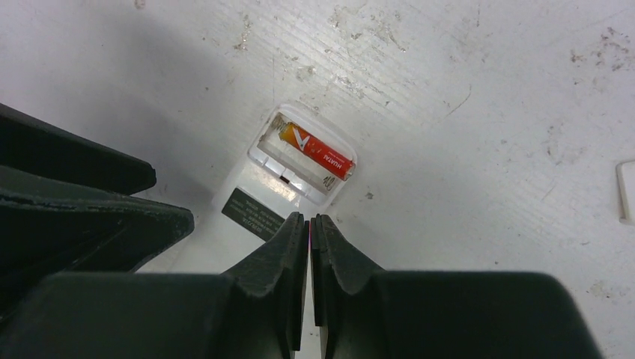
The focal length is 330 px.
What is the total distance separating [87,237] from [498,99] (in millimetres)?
194

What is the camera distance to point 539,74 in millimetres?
163

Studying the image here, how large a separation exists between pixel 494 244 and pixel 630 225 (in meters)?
0.069

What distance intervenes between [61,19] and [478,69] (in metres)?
0.233

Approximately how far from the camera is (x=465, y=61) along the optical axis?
0.544ft

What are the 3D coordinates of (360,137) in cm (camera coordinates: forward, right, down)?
(17.9, 2.5, -2.2)

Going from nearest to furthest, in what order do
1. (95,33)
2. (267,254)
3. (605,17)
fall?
(267,254) < (605,17) < (95,33)

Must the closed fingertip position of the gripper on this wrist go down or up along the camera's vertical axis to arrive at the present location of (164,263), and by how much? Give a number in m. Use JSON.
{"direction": "down", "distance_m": 0.036}

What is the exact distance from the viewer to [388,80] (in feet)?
0.563

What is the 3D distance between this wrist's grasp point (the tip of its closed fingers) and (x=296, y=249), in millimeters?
47

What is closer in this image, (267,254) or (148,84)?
(267,254)

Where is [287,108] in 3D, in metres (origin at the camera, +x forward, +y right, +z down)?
(0.179, -0.015, -0.038)

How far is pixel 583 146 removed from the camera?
0.167 meters

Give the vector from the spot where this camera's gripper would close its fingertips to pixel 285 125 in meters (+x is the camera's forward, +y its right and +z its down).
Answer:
(0.021, -0.012, -0.046)

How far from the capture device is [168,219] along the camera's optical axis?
138 millimetres

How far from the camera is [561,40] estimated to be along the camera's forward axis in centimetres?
15.9

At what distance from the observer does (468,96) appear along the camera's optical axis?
16.9cm

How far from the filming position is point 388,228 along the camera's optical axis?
187mm

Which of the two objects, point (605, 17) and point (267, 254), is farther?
point (605, 17)

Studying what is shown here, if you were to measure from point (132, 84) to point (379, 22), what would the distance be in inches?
5.62

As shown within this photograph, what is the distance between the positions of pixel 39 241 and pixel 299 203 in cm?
10.6

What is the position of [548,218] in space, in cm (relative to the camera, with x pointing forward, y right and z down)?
(17.6, 12.8, 2.2)

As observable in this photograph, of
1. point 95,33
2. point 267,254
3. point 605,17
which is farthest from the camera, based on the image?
point 95,33

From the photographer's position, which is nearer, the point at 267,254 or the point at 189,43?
the point at 267,254

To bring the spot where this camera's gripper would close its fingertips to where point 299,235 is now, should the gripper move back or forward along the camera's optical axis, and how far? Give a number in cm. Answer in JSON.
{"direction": "back", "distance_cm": 3.1}

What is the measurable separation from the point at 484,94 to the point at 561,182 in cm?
6.3

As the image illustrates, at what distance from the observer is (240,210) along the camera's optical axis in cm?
17.5
